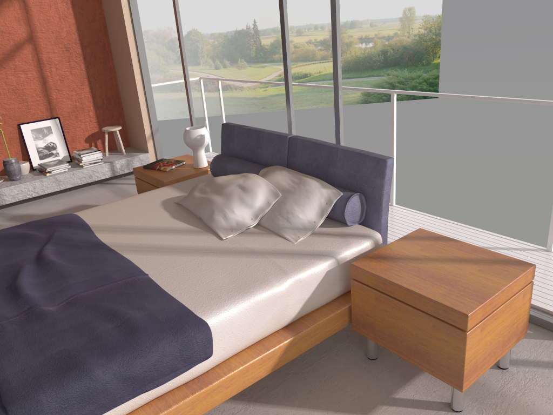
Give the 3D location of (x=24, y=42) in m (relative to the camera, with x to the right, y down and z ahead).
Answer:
(-2.83, -1.85, 5.38)

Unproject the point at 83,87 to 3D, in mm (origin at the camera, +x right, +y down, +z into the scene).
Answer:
(-2369, -1478, 5892)

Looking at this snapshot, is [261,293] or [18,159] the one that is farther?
[18,159]

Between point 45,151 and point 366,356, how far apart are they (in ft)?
15.6

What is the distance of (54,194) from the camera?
5.63m

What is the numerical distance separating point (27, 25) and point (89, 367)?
16.3 feet

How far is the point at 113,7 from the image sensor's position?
557 centimetres

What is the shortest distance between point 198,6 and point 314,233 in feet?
68.1

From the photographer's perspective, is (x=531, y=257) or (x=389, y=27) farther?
(x=389, y=27)

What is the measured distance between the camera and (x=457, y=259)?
7.52 ft

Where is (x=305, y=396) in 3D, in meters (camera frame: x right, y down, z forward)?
(0.14, 0.91, 2.31)

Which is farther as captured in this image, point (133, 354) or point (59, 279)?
point (59, 279)

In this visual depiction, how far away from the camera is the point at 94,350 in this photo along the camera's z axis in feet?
5.91

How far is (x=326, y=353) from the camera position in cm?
259

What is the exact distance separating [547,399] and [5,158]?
5698mm

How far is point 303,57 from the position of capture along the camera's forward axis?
21.8 m

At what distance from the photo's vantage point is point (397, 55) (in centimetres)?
2169

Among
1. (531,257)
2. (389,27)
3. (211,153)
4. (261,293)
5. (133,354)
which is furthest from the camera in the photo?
(389,27)

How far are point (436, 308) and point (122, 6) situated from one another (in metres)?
4.96

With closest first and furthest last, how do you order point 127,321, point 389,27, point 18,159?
point 127,321
point 18,159
point 389,27

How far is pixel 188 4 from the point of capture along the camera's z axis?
2101cm

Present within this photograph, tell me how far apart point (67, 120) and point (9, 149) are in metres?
0.74

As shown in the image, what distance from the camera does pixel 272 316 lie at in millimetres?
2216
